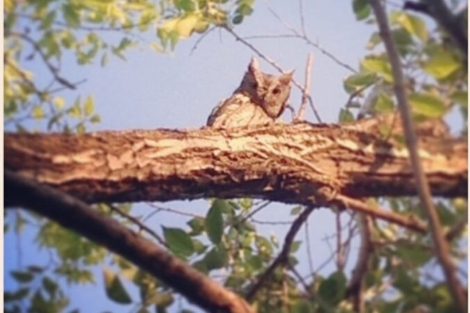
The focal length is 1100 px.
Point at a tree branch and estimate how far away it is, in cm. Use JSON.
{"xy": [240, 164], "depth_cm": 176.3}
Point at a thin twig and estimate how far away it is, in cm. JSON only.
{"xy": [275, 66], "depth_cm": 200.4}
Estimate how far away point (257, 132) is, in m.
1.806
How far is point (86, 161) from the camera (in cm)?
157.3
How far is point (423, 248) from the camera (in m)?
1.539
